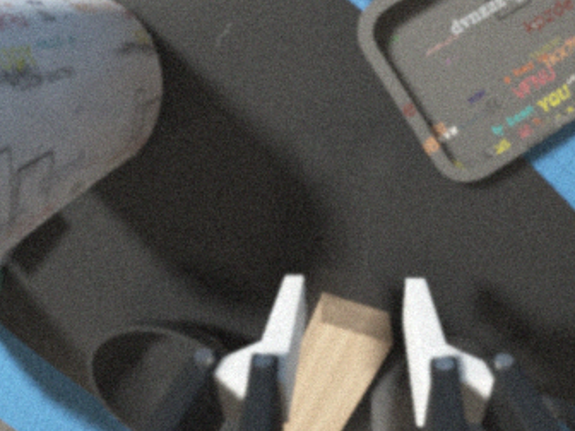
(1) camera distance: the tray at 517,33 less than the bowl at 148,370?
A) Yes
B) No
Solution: A
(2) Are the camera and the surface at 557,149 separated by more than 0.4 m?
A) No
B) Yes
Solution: A
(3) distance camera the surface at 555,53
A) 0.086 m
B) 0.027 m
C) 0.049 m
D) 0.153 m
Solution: D
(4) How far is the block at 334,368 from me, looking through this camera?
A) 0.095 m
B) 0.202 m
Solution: B
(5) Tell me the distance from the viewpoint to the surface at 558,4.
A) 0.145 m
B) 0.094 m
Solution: A
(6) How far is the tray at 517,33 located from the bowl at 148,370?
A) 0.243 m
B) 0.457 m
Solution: A
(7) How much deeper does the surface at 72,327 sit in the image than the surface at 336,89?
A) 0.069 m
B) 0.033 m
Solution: A
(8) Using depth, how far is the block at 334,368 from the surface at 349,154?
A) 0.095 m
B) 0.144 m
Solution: A
